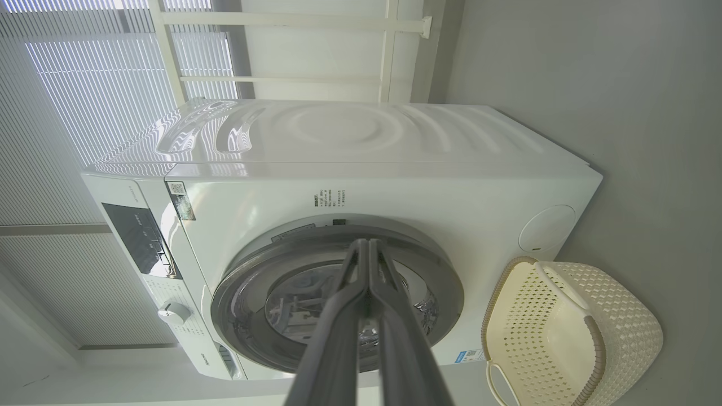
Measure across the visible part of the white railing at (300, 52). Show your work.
True size ~ 87.1 cm
Edges: (161, 52), (393, 52)
Apparent size = 393 - 161 = 232 px
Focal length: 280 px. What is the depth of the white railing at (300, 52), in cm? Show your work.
Distance from the camera = focal length * true size / apparent size = 280 * 87.1 / 232 = 105.1 cm
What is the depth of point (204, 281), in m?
0.52
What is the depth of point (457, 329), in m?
0.61
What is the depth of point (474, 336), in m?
0.63
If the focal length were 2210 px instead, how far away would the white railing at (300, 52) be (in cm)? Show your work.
Distance from the camera = focal length * true size / apparent size = 2210 * 87.1 / 232 = 829.7 cm
